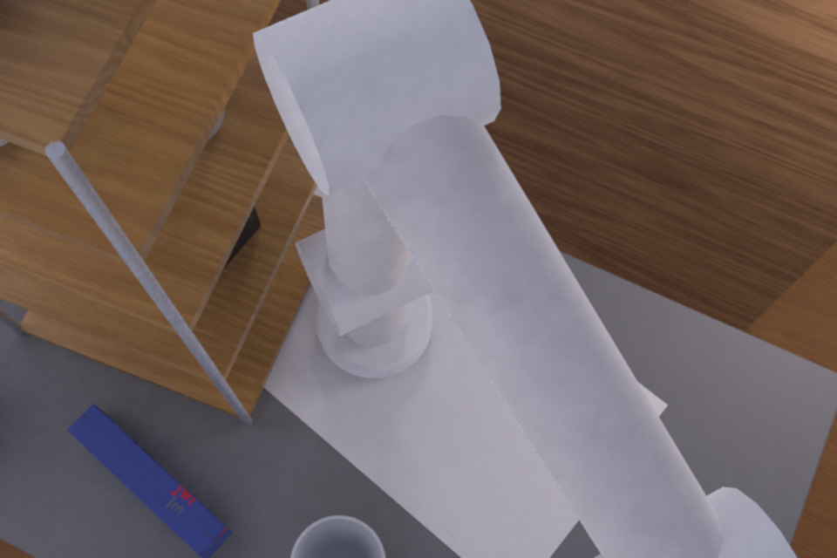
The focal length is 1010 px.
I'd like the distance from the camera to the box near (150, 481). Measure in centimetres. Return JSON.
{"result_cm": 100.1}
I'd like the distance from the camera to the spot at (207, 531). Measure in centimetres. Return JSON.
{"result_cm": 98.5}
I'd like the distance from the camera to the spot at (659, 486). Measure in centimetres. Return JSON.
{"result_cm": 57.7}
I'd like the distance from the camera to the spot at (659, 549). Measure in centimetres. Return JSON.
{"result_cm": 58.2}
I'd like the distance from the camera to the spot at (410, 348). Measure in centimetres. Return JSON.
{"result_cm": 106.0}
I'd like the distance from the camera to the spot at (696, 459). Measure in centimetres. Return JSON.
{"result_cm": 105.7}
i need the depth for the spot at (195, 529)
Measure in centimetres. Return JSON.
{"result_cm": 98.6}
How long would a straight line from the box near (150, 481) to the spot at (659, 549) be, in centimetres? Return JSON.
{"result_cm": 58.4}
